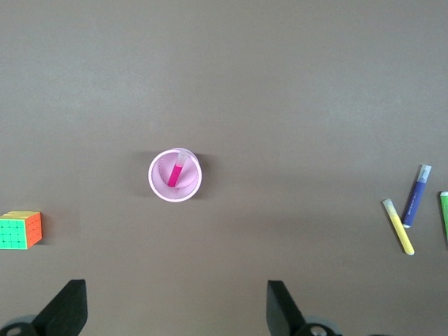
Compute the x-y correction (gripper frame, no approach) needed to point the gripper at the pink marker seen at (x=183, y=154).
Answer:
To center the pink marker seen at (x=183, y=154) on the tool axis, the gripper moves 0.5 inches left and 3.1 inches up.
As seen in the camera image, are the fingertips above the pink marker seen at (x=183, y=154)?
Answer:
No.
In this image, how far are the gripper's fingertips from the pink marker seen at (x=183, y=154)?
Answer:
The pink marker seen at (x=183, y=154) lies roughly 14.1 inches from the fingertips.
